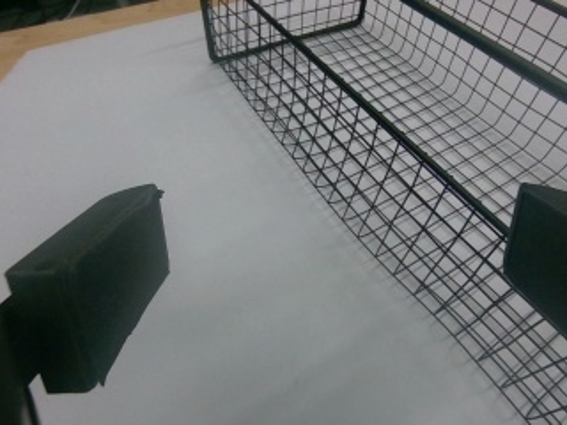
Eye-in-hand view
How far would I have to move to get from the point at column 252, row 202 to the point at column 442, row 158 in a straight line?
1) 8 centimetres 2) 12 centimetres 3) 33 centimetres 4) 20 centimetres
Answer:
2)
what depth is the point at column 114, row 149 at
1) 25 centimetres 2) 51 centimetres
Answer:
1)
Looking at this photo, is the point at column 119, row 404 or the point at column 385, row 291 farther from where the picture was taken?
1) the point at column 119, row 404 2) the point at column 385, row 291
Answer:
2)
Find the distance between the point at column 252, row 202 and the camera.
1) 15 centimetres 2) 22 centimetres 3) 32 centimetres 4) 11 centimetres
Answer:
2)
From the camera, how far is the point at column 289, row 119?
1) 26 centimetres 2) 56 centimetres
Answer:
1)
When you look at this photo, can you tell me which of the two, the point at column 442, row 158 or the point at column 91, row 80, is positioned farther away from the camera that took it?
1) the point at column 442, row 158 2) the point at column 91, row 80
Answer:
2)
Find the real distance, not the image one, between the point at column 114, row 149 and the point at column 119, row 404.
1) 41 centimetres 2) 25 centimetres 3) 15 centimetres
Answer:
3)
